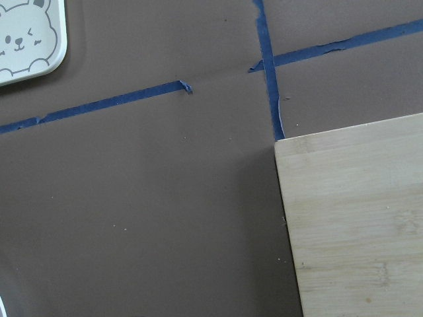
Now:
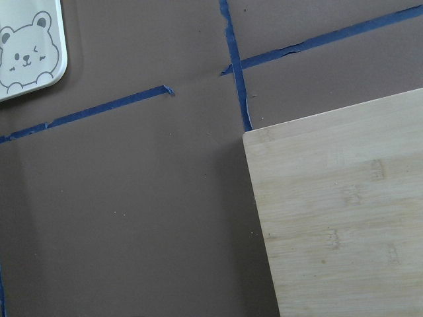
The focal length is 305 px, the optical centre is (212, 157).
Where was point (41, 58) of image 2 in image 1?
[36, 42]
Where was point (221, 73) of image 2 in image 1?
[250, 70]
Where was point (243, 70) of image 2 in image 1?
[276, 67]
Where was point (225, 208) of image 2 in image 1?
[247, 228]
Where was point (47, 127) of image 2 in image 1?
[38, 122]
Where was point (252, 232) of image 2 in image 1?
[278, 259]
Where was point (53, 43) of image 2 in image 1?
[51, 26]
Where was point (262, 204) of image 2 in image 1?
[295, 227]
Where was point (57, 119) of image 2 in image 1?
[51, 114]
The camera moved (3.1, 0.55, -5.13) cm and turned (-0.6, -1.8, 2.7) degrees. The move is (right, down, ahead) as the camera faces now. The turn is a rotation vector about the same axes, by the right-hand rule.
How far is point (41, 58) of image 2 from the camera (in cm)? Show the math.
In image 1: (36, 42)
Lens distortion: small
With the camera's turn undone = (36, 42) rotated by (0.6, 1.8, -2.7) degrees = (43, 49)
Parallax in y = 49 − 58 = -9 px, too small to triangulate
Depth by eye ≈ 41.9 cm
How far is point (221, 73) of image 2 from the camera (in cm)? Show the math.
In image 1: (250, 70)
Lens distortion: small
With the camera's turn undone = (250, 70) rotated by (0.6, 1.8, -2.7) degrees = (256, 64)
Parallax in x = 256 − 221 = 35 px
Pixels from centre = 256 − 212 = 44 px
Depth = (focal length × move right − pixels from centre × move ahead) / parallax = (305 × 3.1 − 44 × (-5.13)) / 35 = (945.5 − (-225.72)) / 35 = 1171.22 / 35 = 33.5 cm
